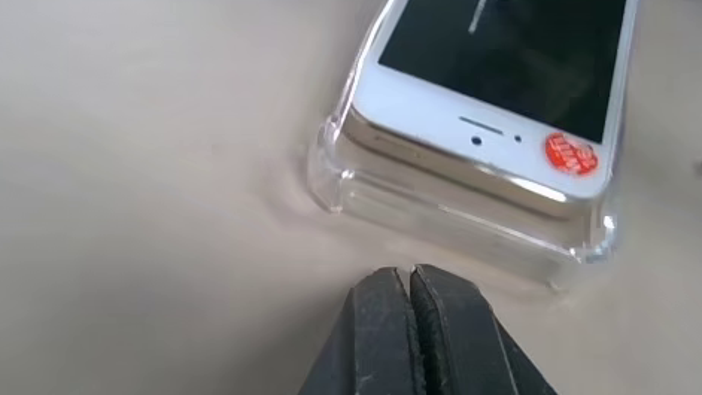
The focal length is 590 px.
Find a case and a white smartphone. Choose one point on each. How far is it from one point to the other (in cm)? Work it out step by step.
Case: pixel (370, 185), depth ≈ 11.0 cm
White smartphone: pixel (492, 84), depth ≈ 12.0 cm
Difference in the image plane ≈ 3.4 cm
Depth difference = 12.0 − 11.0 = 1.0 cm
Straight-line distance = √(difference in the image plane² + depth difference²) = √(3.4² + 1.0²) = 3.5 cm
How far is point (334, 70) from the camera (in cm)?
13.0
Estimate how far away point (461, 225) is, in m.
0.112
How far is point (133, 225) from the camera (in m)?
0.118
